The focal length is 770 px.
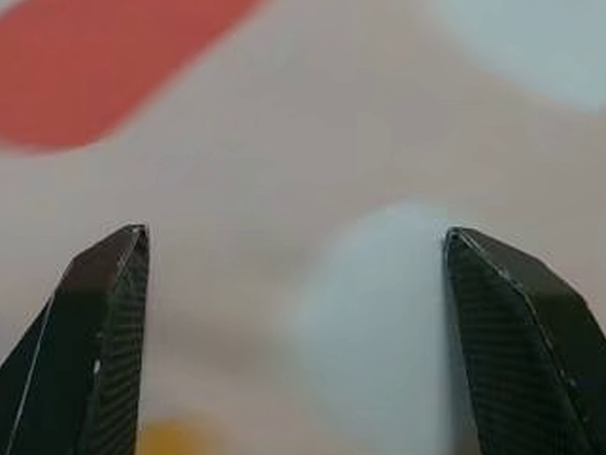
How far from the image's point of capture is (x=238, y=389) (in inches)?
4.29

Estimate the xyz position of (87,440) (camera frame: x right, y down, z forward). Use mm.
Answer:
(-21, 20, 74)

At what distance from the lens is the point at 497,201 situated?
0.398ft

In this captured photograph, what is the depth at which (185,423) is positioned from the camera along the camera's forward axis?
107mm

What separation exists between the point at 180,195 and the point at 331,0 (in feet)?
0.147

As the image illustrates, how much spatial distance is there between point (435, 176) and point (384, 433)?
40 mm

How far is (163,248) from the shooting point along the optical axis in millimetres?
116

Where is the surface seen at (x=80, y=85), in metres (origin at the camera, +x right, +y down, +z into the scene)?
(-0.039, -0.025, 0.128)

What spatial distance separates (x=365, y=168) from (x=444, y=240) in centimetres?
1.6

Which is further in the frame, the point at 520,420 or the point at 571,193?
the point at 571,193

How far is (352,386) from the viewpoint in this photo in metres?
0.110

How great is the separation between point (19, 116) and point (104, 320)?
0.192 ft

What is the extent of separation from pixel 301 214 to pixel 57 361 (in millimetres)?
50

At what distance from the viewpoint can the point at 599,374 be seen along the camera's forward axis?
3.16 inches

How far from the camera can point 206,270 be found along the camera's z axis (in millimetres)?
115

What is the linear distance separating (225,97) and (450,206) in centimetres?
4.0

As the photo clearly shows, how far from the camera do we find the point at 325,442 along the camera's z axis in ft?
0.351

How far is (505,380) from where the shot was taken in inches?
3.71

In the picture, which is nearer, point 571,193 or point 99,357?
point 99,357

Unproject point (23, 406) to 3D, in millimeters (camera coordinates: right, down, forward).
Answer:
(-27, 17, 74)
